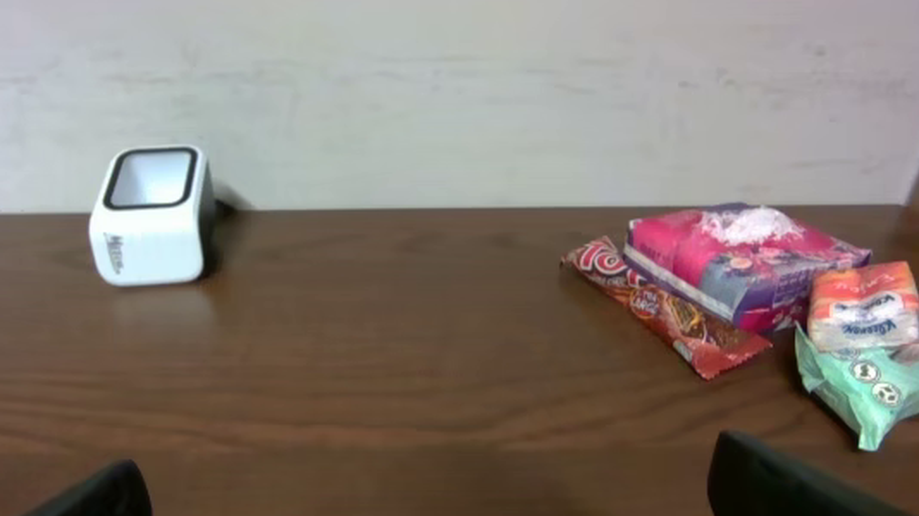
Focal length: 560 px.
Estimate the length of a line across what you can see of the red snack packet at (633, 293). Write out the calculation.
Actual size ≈ 16.0 cm
Opposite edges: (570, 253), (741, 363)
Apparent size = √((741 - 570)² + (363 - 253)²) = 203 px
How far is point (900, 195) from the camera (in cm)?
61.0
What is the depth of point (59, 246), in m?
0.545
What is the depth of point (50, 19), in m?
0.514
